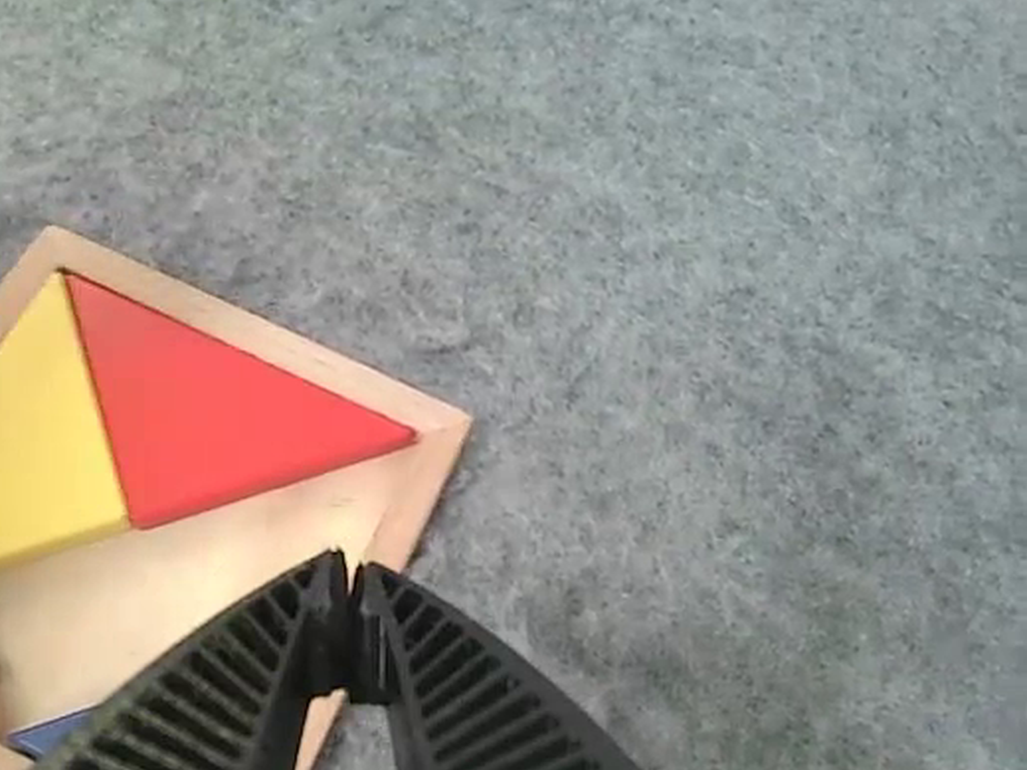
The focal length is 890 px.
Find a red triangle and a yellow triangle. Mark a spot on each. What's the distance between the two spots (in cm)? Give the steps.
Red triangle: at (210, 426), depth: about 21.2 cm
Yellow triangle: at (12, 480), depth: about 20.4 cm
Difference in the image plane: about 4.5 cm
Depth difference = 21.2 - 20.4 = 0.8 cm
Straight-line distance = sqrt(difference in the image plane^2 + depth difference^2) = sqrt(4.5^2 + 0.8^2) = 4.6 cm
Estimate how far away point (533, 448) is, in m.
0.228
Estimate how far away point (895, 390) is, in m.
0.246
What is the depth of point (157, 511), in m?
0.204
